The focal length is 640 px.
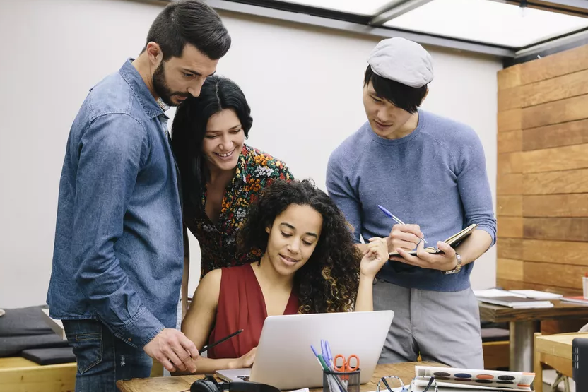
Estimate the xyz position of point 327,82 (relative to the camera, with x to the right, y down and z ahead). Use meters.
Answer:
(0.22, -0.73, 4.14)

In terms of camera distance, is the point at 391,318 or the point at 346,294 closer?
the point at 391,318

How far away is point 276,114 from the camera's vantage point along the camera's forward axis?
158 inches

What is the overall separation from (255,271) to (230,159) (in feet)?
1.18

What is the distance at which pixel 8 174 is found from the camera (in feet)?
10.8

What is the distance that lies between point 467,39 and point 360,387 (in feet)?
11.1

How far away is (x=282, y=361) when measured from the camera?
1.40m

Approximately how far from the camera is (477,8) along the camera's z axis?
12.0ft

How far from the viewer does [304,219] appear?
2.03 meters

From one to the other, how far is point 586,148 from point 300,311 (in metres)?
2.56

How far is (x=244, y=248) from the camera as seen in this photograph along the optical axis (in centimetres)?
212

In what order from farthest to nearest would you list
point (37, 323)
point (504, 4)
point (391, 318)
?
point (504, 4) → point (37, 323) → point (391, 318)

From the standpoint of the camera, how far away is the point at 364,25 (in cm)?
407

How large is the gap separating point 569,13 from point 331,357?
291 centimetres

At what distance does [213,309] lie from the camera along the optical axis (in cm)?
196

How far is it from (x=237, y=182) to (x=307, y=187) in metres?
0.23

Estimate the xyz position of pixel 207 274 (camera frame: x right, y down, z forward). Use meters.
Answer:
(-0.27, 0.24, 2.00)

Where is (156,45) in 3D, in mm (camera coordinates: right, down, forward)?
(-354, -388, 1678)

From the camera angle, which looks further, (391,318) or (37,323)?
(37,323)

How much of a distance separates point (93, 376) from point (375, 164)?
1022 mm

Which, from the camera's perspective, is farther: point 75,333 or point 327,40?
point 327,40

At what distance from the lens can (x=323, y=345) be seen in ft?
4.42

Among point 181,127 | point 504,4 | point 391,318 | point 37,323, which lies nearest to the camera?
point 391,318
